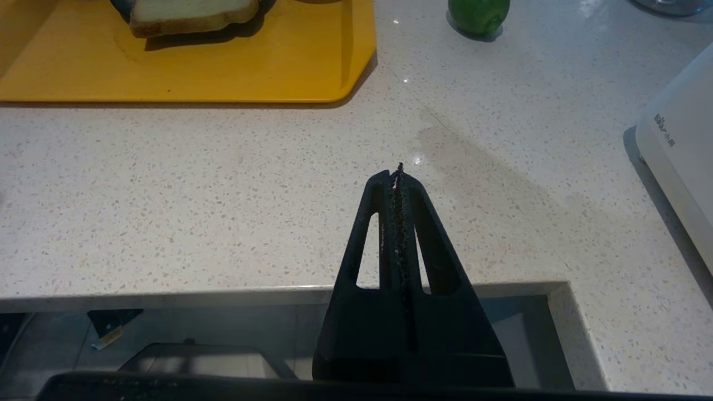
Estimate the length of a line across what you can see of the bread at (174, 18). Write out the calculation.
Physical span ≈ 12.6 cm
Edge pixels: (130, 18), (250, 18)
Span in pixels = 250 − 130 = 120 px
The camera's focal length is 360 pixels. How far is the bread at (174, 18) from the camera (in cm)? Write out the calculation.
Depth = focal length × physical span / span in pixels = 360 × 12.6 / 120 = 37.8 cm
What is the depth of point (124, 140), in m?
0.338
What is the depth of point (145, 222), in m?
0.293
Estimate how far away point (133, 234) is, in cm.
28.7
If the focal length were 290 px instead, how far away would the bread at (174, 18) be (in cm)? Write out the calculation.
Depth = focal length × physical span / span in pixels = 290 × 12.6 / 120 = 30.4 cm
